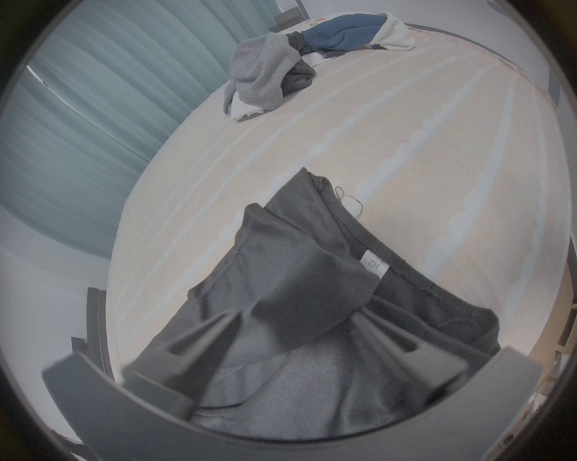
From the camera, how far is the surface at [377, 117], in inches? Roughly 5 inches.
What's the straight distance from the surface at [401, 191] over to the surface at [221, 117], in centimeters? My estimate is 48 centimeters.
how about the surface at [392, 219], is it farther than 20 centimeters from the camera No
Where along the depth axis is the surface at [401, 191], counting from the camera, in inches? The depth is 4 inches.
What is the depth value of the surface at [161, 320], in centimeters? 19 centimeters, roughly.
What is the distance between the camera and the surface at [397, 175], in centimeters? Somewhere near 11 centimeters.
